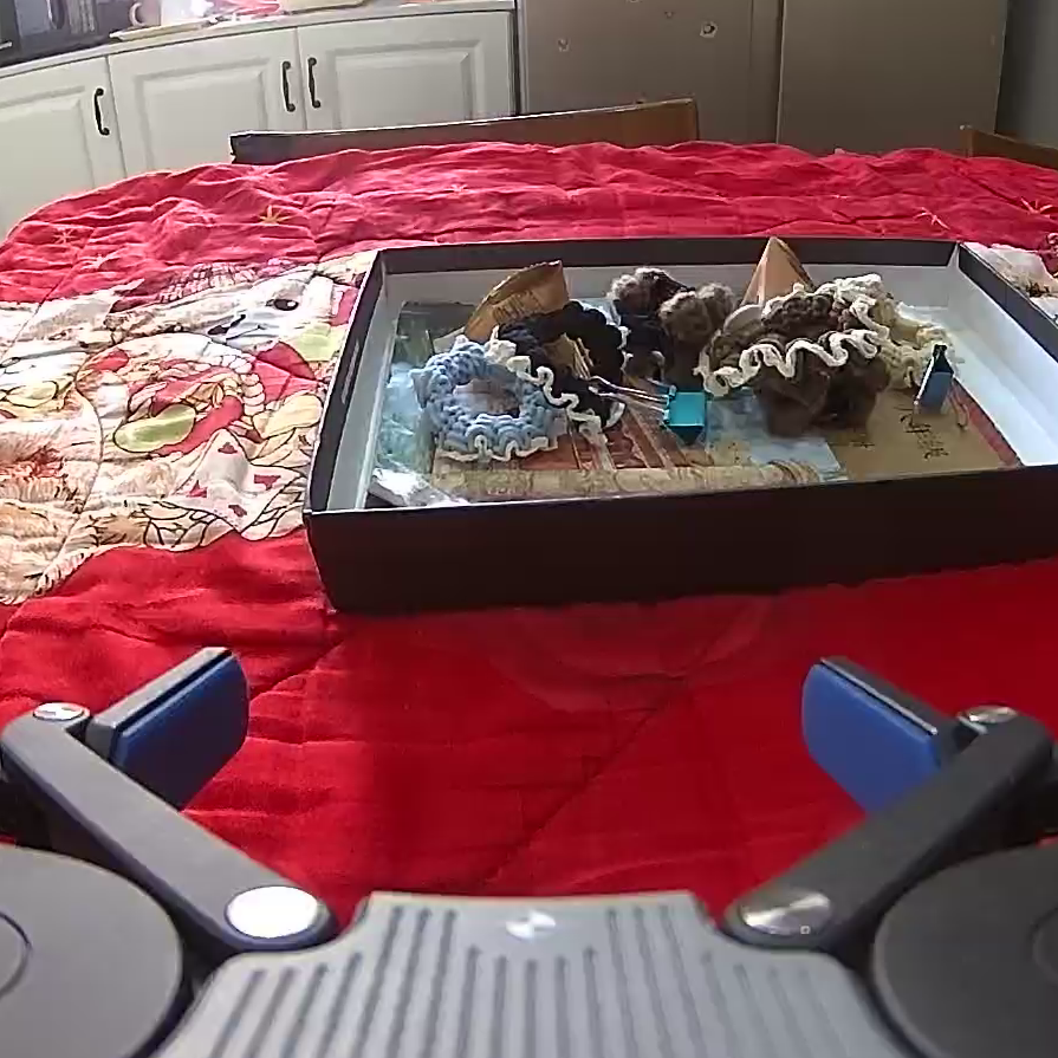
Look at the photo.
Nearer to camera: the light blue scrunchie at (461, 434), or the red quilt at (579, 748)?
Answer: The red quilt
gripper aperture needed for the light blue scrunchie at (461, 434), in cm?
Answer: Approx. 4.7 cm
Give the 3D distance separating the light blue scrunchie at (461, 434) and the red quilt at (579, 748). In cm, please.
Answer: Approx. 13.8 cm
